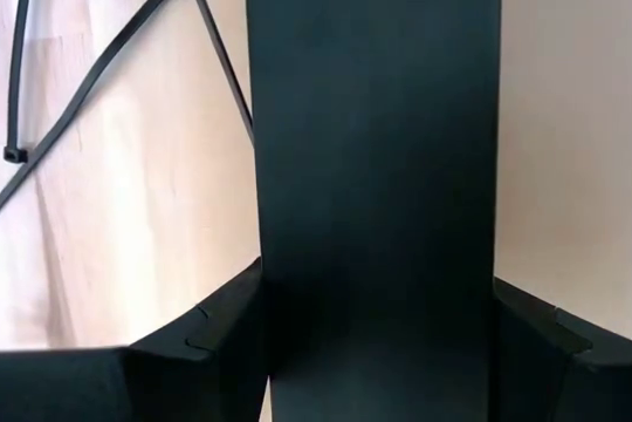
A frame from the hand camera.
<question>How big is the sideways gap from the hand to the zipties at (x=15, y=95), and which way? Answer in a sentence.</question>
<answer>Lining my fingers up with the zipties at (x=15, y=95) takes a sideways move of 163 mm left.</answer>
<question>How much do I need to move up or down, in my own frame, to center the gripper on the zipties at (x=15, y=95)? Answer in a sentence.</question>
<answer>Looking through the wrist camera, the vertical separation between the gripper's forward line and the zipties at (x=15, y=95) is 48 mm up.</answer>
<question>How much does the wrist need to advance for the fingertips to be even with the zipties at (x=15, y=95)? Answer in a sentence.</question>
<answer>The zipties at (x=15, y=95) lies ahead of the gripper tips, along the gripper axis, by 92 mm.</answer>
